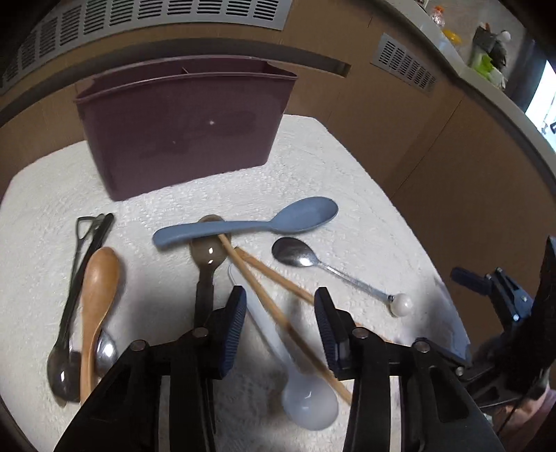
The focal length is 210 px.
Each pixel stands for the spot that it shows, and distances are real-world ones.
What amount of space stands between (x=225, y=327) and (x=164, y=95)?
0.490ft

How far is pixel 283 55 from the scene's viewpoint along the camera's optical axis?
24.5cm

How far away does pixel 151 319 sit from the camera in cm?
12.1

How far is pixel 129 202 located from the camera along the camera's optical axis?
6.42 inches

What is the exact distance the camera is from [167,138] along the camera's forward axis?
0.142 meters

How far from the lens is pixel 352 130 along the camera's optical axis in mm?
446

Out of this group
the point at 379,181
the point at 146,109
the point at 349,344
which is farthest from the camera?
the point at 379,181

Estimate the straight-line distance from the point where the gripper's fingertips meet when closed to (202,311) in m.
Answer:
0.055

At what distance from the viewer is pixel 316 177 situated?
0.820 ft

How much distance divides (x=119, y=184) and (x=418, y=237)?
32.37 inches

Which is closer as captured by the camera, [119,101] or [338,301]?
[119,101]

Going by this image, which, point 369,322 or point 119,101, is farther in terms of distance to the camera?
point 369,322

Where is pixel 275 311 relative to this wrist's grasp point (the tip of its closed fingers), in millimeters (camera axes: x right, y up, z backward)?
(-3, -20, -16)

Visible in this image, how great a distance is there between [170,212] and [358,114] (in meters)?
0.441

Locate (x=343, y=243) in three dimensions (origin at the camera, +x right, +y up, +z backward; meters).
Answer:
(0.064, -0.009, -0.205)

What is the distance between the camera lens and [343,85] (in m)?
0.324

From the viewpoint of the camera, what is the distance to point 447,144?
18.46 inches

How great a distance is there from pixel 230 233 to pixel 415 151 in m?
0.707

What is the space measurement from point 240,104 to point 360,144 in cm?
45.2

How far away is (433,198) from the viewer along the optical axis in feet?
1.865

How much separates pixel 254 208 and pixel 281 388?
154 mm

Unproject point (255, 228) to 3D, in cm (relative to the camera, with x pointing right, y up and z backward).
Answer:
(-2.0, 0.5, -18.6)

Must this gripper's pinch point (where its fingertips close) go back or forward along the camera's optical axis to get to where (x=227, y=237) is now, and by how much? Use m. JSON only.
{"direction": "forward", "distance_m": 0.038}

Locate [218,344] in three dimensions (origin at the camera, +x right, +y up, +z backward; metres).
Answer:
(-0.023, -0.042, -0.072)

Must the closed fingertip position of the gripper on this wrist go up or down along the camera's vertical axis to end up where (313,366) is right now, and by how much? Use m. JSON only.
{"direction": "down", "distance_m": 0.061}

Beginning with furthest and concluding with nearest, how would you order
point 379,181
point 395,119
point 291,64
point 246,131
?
point 379,181 → point 395,119 → point 291,64 → point 246,131

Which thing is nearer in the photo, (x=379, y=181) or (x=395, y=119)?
(x=395, y=119)
